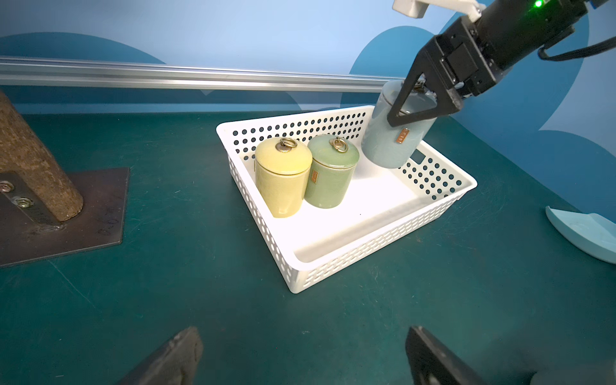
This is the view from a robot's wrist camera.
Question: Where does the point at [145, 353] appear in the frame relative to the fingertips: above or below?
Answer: below

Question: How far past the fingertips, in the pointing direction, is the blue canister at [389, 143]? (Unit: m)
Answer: 0.238 m

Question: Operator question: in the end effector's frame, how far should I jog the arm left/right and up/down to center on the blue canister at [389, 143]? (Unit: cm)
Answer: 11.8 cm right; 2.8 cm up

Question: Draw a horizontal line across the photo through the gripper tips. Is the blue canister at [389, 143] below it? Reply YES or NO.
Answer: NO

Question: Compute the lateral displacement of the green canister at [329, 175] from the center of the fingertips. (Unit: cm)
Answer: 3.5 cm right

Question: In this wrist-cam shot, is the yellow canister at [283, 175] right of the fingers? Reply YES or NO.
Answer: NO

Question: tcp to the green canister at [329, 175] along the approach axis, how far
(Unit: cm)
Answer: 22.9 cm

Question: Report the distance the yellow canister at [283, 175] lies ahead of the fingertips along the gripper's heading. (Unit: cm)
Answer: 19.7 cm

